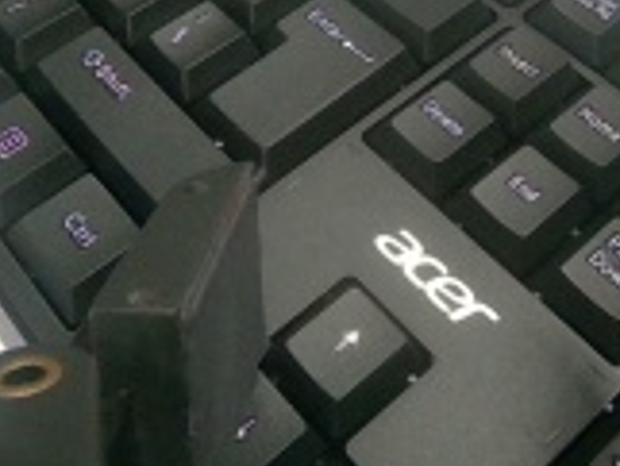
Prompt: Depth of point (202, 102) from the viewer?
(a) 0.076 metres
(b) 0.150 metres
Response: (b) 0.150 metres

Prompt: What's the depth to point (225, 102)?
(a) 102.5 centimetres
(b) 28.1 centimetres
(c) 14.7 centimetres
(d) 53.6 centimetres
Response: (c) 14.7 centimetres

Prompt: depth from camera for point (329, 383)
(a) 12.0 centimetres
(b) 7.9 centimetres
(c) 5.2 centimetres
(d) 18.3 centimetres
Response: (a) 12.0 centimetres

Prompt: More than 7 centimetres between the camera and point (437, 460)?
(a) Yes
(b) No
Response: (a) Yes

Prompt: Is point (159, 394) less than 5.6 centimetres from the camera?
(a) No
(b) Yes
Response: (a) No

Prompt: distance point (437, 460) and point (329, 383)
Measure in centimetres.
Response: 1.8 centimetres

